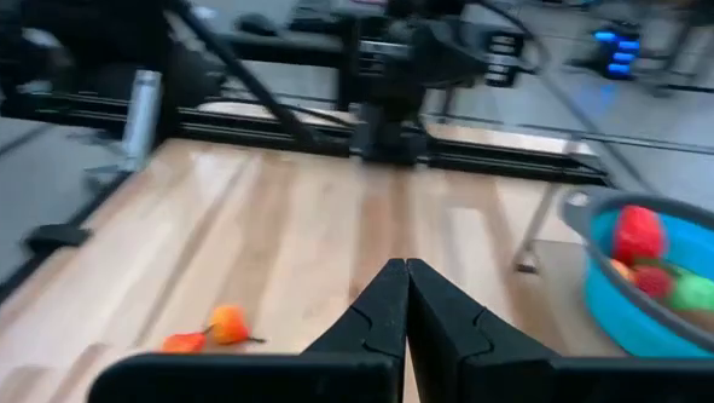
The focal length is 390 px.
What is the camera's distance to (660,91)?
12.247 feet

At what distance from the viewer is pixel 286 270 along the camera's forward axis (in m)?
0.440

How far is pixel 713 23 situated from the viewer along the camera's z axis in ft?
12.463

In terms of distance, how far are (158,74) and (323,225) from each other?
345 millimetres

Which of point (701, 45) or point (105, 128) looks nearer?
point (105, 128)

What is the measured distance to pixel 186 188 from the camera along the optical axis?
0.547m

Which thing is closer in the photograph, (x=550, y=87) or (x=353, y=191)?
(x=353, y=191)

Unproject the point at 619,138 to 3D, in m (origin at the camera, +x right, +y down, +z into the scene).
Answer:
(1.935, -0.463, 2.829)

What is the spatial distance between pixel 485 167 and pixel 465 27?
0.312m

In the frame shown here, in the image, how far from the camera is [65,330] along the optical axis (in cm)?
35.6

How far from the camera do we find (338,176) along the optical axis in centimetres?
60.6

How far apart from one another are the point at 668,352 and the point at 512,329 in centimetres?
31.9

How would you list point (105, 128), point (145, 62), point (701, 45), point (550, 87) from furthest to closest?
point (701, 45) → point (550, 87) → point (105, 128) → point (145, 62)

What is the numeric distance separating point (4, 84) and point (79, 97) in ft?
0.307

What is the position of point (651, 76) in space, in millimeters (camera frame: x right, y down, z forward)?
(2992, -1262, 3884)

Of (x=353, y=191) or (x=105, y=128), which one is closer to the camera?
(x=353, y=191)

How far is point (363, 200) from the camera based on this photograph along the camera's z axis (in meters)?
0.561

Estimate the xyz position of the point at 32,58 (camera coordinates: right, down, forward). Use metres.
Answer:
(-0.506, -0.222, 0.629)

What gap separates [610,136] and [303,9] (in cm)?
266.1

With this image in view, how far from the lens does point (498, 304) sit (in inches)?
16.77

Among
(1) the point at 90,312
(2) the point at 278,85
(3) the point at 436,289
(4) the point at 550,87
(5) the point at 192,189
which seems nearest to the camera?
(3) the point at 436,289

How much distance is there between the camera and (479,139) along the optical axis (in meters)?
0.742

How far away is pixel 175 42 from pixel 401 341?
0.644 metres
